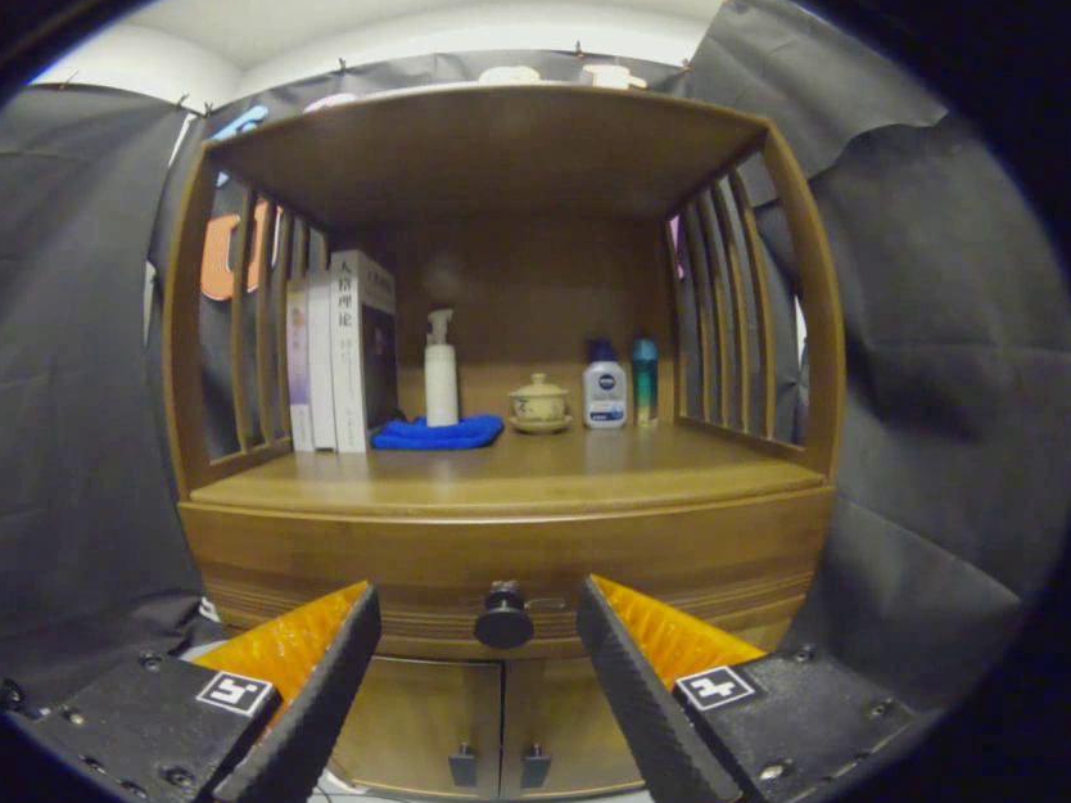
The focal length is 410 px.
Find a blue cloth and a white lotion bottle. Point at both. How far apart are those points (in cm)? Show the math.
Blue cloth: pixel (420, 437), depth ≈ 47.2 cm
White lotion bottle: pixel (437, 353), depth ≈ 55.6 cm
Offset across the image ≈ 12.7 cm
Depth offset = 55.6 - 47.2 = 8.4 cm
Total distance = sqrt(offset across the image^2 + depth offset^2) = sqrt(12.7^2 + 8.4^2) = 15.2 cm
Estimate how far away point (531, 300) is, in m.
0.577
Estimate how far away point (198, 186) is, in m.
0.247
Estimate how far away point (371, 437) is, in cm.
48.0
